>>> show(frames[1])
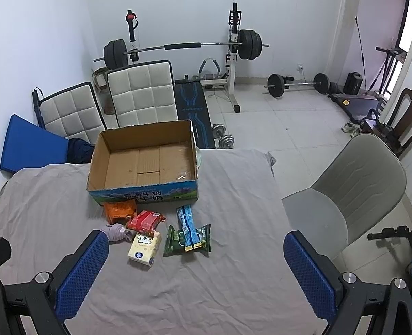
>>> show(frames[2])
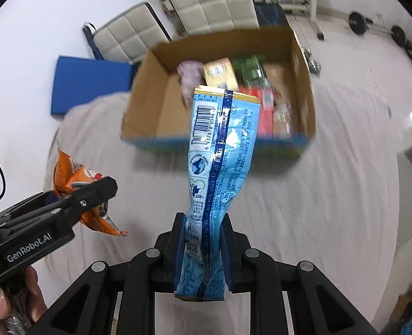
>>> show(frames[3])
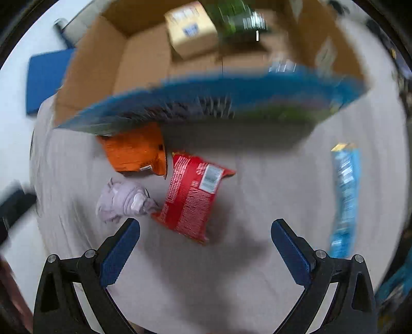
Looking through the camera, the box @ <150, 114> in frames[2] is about 15.2 inches away.
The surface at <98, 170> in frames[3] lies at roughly 10.2 inches from the camera.
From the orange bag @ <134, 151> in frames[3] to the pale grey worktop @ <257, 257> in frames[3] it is 8.6 inches.
